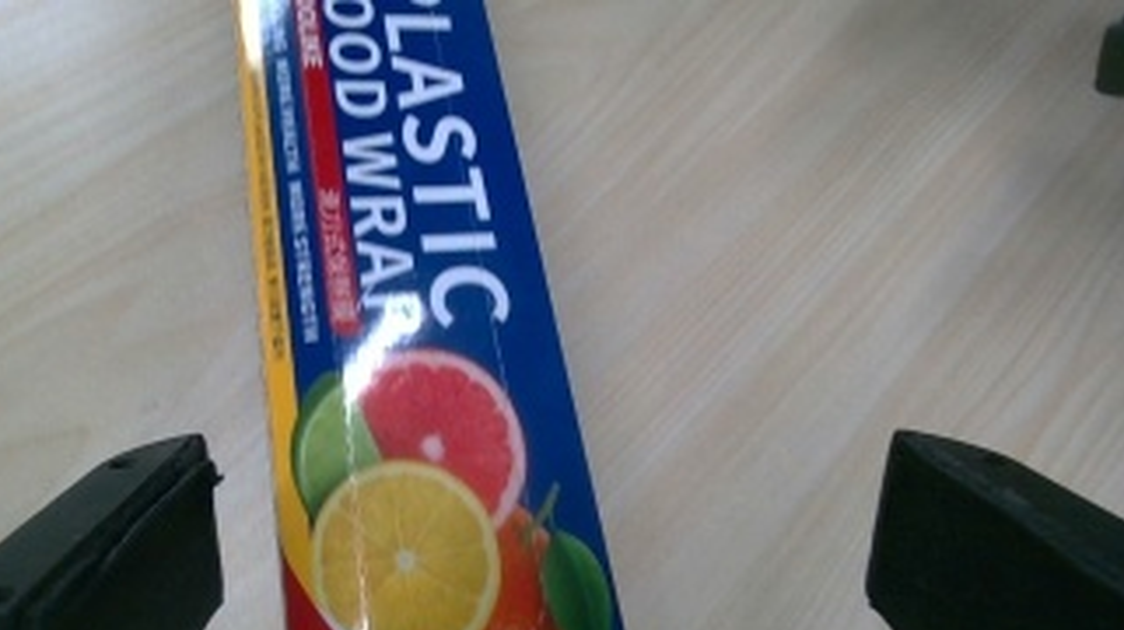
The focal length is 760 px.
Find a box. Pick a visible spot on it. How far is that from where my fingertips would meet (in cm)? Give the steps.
Where the fingertips would meet: pixel (534, 470), depth ≈ 11.4 cm
Box: pixel (428, 509), depth ≈ 12.1 cm
Ahead = object depth − fingertip depth = 12.1 − 11.4 = 0.7 cm
Right of the fingertips ≈ -1.6 cm
Down from the fingertips ≈ 0.7 cm
Distance = √(ahead² + right² + down²) = √(0.7² + (-1.6)² + 0.7²) = 1.9 cm
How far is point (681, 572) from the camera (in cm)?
17.9
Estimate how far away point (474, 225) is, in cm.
13.9
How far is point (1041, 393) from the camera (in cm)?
21.2
